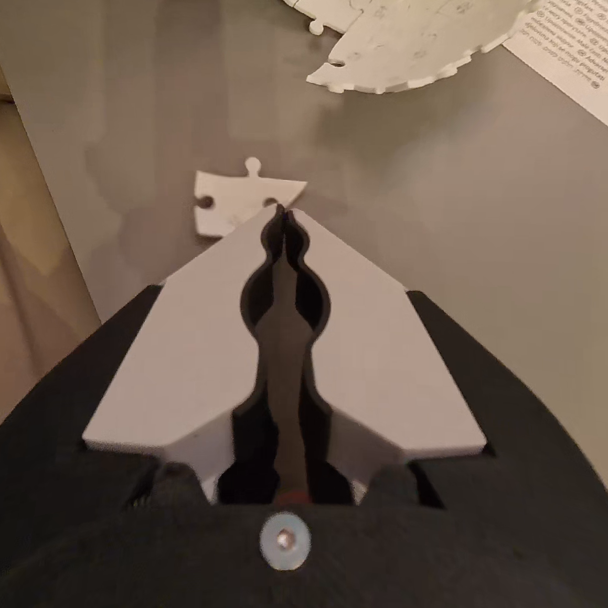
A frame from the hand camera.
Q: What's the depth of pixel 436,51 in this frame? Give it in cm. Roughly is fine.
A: Around 14 centimetres.
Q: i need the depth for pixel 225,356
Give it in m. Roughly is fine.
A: Around 0.08 metres.
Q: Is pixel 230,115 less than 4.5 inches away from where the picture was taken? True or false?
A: False.
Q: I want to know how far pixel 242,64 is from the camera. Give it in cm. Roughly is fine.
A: Around 16 centimetres.
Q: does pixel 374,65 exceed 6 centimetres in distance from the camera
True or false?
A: True.
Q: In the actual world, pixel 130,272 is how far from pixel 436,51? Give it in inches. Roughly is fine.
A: Around 5 inches.
